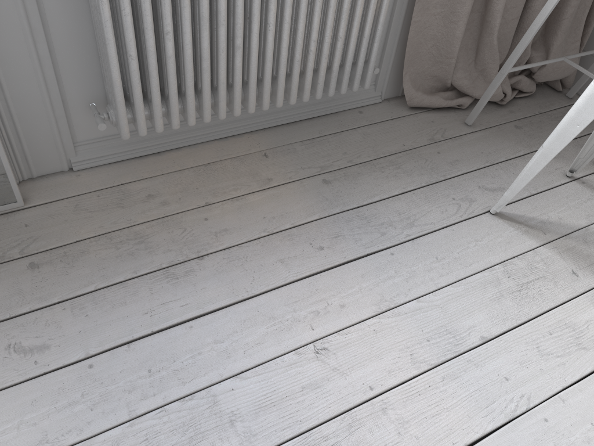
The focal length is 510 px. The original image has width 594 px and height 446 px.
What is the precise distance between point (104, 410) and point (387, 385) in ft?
1.96

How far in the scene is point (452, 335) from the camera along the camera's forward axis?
125cm

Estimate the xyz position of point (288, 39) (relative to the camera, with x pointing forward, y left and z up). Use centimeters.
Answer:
(145, 3, 51)

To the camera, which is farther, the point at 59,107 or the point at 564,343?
the point at 59,107

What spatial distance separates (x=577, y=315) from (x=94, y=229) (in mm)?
1284

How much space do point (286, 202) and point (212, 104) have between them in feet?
1.19

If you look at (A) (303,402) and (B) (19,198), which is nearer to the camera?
(A) (303,402)

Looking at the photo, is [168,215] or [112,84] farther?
[168,215]

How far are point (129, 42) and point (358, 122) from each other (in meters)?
0.88

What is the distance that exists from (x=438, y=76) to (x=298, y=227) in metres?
0.89

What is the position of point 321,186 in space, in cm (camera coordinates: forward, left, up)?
(158, -8, 11)

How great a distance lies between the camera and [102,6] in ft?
3.78

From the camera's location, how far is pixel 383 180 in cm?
163

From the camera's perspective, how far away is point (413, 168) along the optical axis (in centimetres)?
169

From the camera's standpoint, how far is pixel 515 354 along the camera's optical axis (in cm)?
123

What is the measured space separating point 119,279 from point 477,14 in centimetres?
145

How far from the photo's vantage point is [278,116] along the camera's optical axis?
5.82ft

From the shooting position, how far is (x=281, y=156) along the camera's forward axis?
5.46 feet

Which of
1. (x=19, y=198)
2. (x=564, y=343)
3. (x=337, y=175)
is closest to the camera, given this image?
(x=564, y=343)

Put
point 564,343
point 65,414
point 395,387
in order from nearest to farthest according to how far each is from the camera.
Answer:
1. point 65,414
2. point 395,387
3. point 564,343

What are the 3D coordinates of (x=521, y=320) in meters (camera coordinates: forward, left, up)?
(1.30, -0.57, -0.25)

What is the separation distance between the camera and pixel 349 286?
132cm

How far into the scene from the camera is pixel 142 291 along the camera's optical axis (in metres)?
1.25
